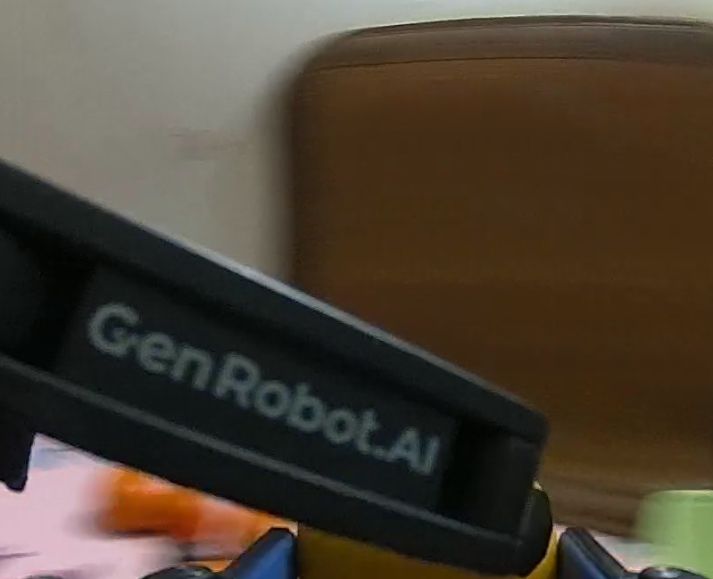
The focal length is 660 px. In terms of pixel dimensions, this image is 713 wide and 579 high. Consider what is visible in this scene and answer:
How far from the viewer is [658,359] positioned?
1.378 feet

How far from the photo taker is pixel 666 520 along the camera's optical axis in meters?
0.258

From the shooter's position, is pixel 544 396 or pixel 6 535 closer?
pixel 6 535

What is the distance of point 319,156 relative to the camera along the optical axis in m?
0.523

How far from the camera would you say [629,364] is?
42.9cm

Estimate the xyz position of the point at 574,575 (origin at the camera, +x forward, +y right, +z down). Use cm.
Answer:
(10.3, 3.7, 4.9)

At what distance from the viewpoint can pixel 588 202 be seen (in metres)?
0.435

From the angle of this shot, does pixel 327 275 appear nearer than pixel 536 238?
No

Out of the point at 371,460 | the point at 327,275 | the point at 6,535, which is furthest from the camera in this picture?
the point at 327,275

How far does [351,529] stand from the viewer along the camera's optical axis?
64 mm

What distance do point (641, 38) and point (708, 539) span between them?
0.331m

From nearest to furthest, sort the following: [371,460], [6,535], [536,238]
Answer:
[371,460], [6,535], [536,238]

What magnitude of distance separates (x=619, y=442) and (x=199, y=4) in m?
0.520

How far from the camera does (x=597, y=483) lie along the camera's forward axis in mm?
399

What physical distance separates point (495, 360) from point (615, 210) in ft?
0.449

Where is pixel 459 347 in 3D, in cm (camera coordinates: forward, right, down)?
(48.1, 7.5, 4.2)

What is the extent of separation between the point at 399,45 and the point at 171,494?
358mm

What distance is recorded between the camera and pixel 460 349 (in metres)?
0.481

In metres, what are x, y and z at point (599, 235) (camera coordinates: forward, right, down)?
(0.433, 0.164, -0.040)

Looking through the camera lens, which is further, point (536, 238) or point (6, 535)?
point (536, 238)

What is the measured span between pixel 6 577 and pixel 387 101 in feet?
1.323

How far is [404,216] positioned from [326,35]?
17.2 cm

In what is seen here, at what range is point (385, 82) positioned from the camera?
0.492 metres
